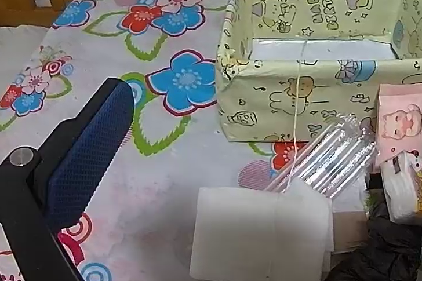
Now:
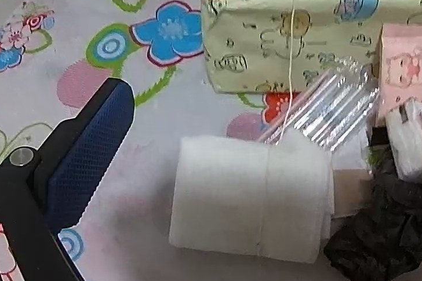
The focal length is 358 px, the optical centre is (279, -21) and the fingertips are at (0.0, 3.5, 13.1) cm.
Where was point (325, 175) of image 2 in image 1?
[326, 218]
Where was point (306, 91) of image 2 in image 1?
[310, 143]
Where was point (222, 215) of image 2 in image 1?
[237, 252]
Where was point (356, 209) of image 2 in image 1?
[353, 246]
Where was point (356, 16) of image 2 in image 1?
[356, 79]
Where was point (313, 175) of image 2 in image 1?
[315, 220]
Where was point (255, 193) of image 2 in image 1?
[265, 235]
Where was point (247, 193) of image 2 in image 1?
[258, 235]
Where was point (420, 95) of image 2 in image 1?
[412, 146]
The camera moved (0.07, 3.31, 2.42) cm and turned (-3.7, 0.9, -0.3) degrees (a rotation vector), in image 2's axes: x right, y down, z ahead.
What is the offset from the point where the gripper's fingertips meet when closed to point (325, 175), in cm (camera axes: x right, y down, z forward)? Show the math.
Same point in image 1: (326, 218)
Lens distortion: too large to triangulate
Depth by eye ≈ 17.3 cm
Right of the camera ≈ 2.5 cm
Down from the camera ≈ 10.7 cm
From the fingertips = (right, down, depth) - fingertips = (2.5, 10.7, 17.3) - (0.0, 3.5, 13.1) = (2.5, 7.2, 4.2) cm
Would the fingertips close on that exact spot? no
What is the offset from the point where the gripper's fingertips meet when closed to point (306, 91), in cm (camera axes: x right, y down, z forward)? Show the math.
Same point in image 1: (310, 143)
Lens distortion: too large to triangulate
Depth by eye ≈ 23.5 cm
Right of the camera ≈ 1.8 cm
Down from the camera ≈ 7.6 cm
From the fingertips = (right, down, depth) - fingertips = (1.8, 7.6, 23.5) - (0.0, 3.5, 13.1) = (1.8, 4.1, 10.4) cm
Would the fingertips close on that exact spot? no
